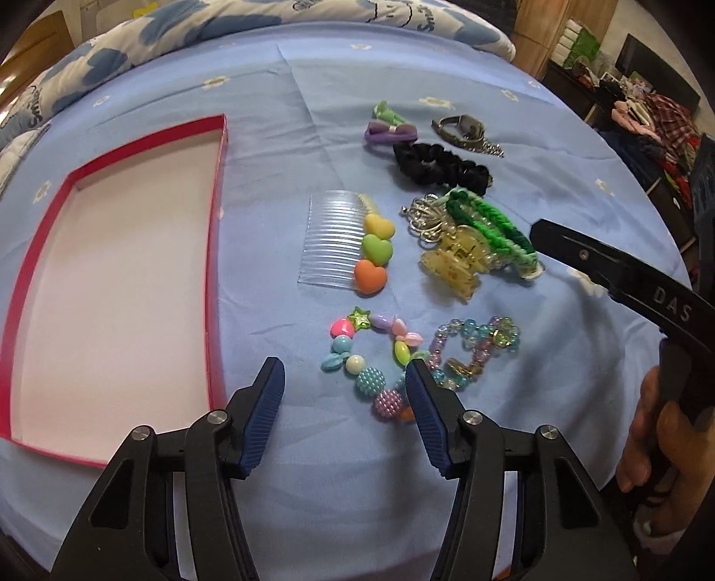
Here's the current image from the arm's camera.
How far off is point column 308, row 149 from whoever took this picture (cm)?
Answer: ~22.1 centimeters
What is the true 3D distance from point column 308, row 149 to point column 365, row 223 (cm)?
Answer: ~11.1 centimeters
Checking: how far is point column 580, row 290 from my camera right now (cm)?
Answer: ~16.0 centimeters
So how far away from us is point column 561, row 161 in this picture (cm)?
Answer: ~28.8 centimeters
